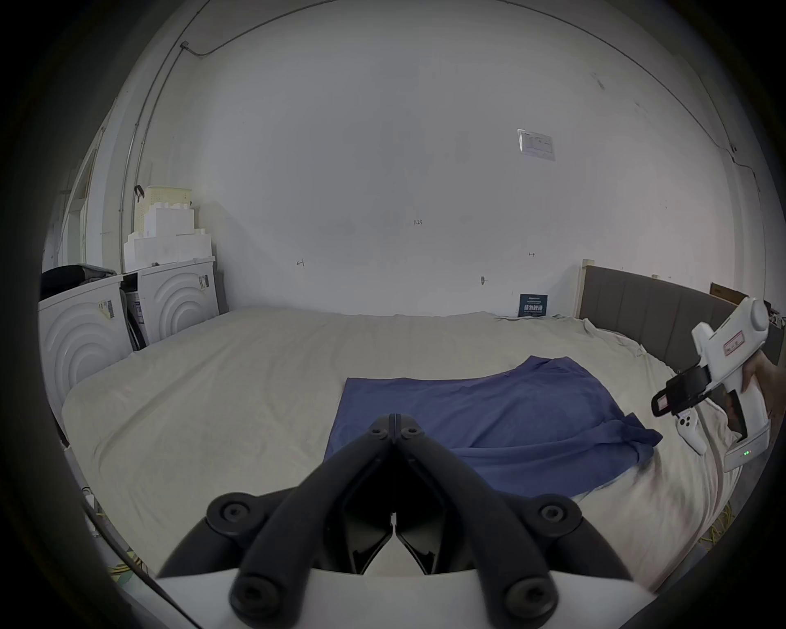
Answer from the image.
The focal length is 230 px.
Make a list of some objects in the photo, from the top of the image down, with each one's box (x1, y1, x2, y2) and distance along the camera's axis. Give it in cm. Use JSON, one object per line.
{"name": "dark blue sign", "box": [518, 294, 547, 317], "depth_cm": 112.5}
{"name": "blue cloth", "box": [325, 356, 662, 496], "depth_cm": 36.2}

